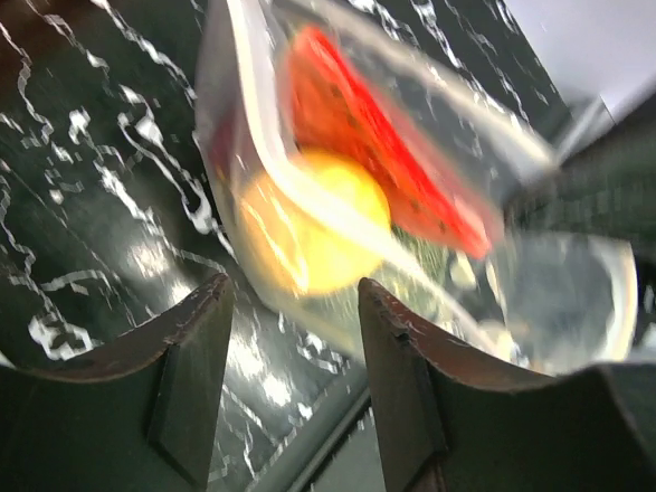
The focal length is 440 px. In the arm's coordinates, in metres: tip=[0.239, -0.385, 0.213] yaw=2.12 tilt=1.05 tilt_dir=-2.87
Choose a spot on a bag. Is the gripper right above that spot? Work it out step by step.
Bag: at (338, 136)
Going straight down, the gripper lands at: (185, 281)
Gap right in the picture ≈ 0.036 m
Gap up in the picture ≈ 0.068 m
Picture right, in the arm's axes = (cos(yaw), sin(yaw)) = (cos(2.12), sin(2.12)) = (-0.522, 0.853)
Picture up, in the arm's axes = (-sin(yaw), cos(yaw)) = (-0.853, -0.522)
Move = gap right · picture right + gap up · picture up = 0.036 · (-0.522, 0.853) + 0.068 · (-0.853, -0.522) = (-0.077, -0.005) m
Target = tip + move = (0.239, -0.385) + (-0.077, -0.005) = (0.162, -0.390) m
Length of the move = √((-0.077)² + (-0.005)²) = 0.077 m
Lined up (within 0.02 m)? 0.077 ≥ 0.02, so no
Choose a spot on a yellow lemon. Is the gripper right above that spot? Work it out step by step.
Yellow lemon: at (307, 259)
Going straight down, the gripper lands at: (185, 281)
Gap right in the picture ≈ 0.027 m
Gap up in the picture ≈ 0.011 m
Picture right, in the arm's axes = (cos(yaw), sin(yaw)) = (cos(2.12), sin(2.12)) = (-0.522, 0.853)
Picture up, in the arm's axes = (-sin(yaw), cos(yaw)) = (-0.853, -0.522)
Move = gap right · picture right + gap up · picture up = 0.027 · (-0.522, 0.853) + 0.011 · (-0.853, -0.522) = (-0.023, 0.017) m
Target = tip + move = (0.239, -0.385) + (-0.023, 0.017) = (0.216, -0.368) m
Length of the move = √((-0.023)² + 0.017²) = 0.029 m
Lined up (within 0.02 m)? 0.029 ≥ 0.02, so no
